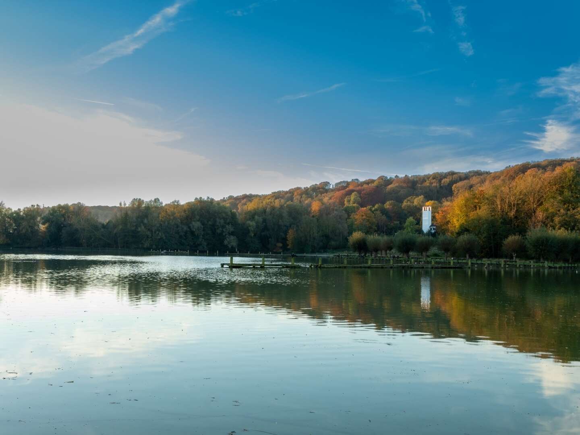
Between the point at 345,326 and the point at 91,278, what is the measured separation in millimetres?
23192

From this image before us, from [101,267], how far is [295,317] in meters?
34.2

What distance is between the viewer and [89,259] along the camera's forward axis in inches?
2478

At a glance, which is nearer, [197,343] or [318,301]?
[197,343]

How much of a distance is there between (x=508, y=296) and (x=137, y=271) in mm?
30038

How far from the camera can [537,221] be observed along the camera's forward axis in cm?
6375

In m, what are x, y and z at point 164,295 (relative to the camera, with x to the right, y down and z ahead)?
(-6.21, 3.85, 24.16)

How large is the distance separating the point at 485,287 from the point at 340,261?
43474mm

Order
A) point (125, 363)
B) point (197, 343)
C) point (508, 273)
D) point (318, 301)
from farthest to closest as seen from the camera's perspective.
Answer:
point (508, 273) > point (318, 301) > point (197, 343) > point (125, 363)

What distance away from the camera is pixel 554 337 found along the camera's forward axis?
14.3m

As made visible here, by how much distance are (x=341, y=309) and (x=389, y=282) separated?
1560 cm

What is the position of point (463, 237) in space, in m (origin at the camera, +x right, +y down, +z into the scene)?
(21.30, 2.40, 59.78)

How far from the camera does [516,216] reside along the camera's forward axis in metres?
66.4

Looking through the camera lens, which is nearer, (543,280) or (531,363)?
(531,363)

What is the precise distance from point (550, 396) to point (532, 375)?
132 centimetres

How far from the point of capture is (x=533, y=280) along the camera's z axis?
122 ft

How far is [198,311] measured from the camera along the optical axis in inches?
725

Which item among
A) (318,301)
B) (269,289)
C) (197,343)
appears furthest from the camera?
(269,289)

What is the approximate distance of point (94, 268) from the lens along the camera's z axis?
44.9 metres

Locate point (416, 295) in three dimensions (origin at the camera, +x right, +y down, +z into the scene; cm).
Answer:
(674, 413, 2589)

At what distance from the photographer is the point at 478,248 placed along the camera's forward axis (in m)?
60.1

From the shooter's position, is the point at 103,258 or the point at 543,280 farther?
the point at 103,258

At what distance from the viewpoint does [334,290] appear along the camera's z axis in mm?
27750
